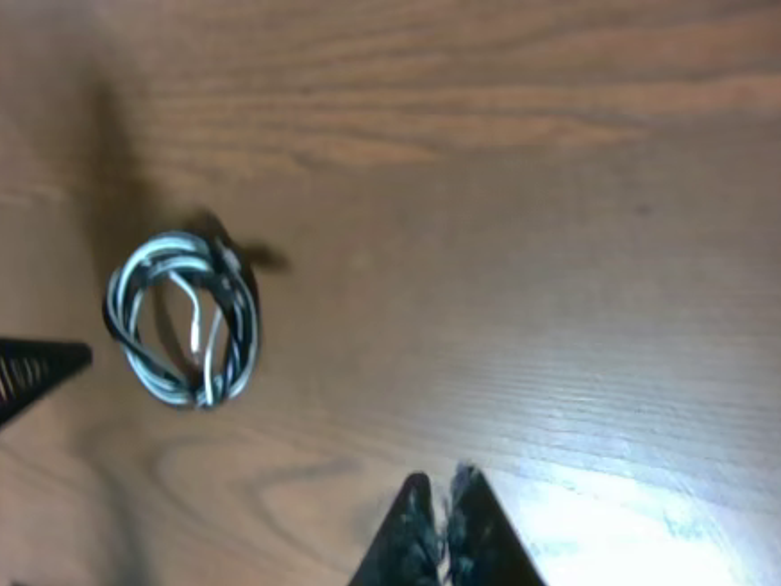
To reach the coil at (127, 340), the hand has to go left.
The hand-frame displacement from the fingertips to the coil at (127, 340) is 21.3 cm to the left, 11.0 cm down and 28.8 cm forward.
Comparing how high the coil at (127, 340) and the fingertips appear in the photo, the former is higher.
